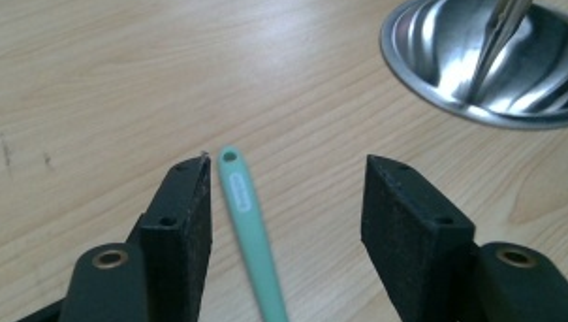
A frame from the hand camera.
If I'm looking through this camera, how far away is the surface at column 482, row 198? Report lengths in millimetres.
215
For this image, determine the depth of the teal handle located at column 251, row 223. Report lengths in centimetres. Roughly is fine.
19
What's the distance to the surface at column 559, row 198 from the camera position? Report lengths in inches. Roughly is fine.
9
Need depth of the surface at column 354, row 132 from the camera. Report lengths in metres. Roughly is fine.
0.24
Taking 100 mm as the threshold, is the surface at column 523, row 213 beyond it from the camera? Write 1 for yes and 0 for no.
1
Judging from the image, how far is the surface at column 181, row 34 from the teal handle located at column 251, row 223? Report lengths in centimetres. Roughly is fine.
17
